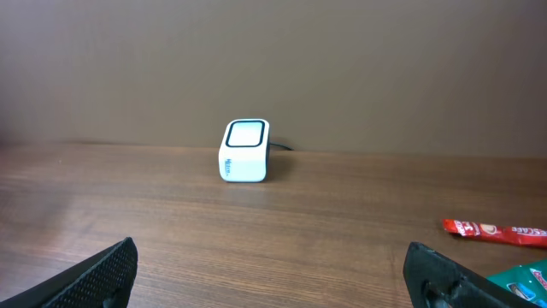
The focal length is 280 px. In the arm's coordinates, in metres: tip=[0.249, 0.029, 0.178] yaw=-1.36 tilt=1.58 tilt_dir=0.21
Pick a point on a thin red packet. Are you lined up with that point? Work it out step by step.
Thin red packet: pixel (496, 230)
Spot straight below the gripper: below the image
Error right in the image ≈ 0.282 m
Error up in the image ≈ 0.213 m
Image right, in the arm's axes = (cos(yaw), sin(yaw)) = (cos(-1.36), sin(-1.36)) = (0.209, -0.978)
Image up, in the arm's axes = (-sin(yaw), cos(yaw)) = (0.978, 0.209)
Move = error right * image right + error up * image up = 0.282 * (0.209, -0.978) + 0.213 * (0.978, 0.209) = (0.267, -0.231) m
New position = tip + move = (0.249, 0.029) + (0.267, -0.231) = (0.516, -0.202) m
Distance to move = sqrt(0.267^2 + (-0.231)^2) = 0.353 m
Lined up (within 0.02 m)? 0.353 >= 0.02, so no
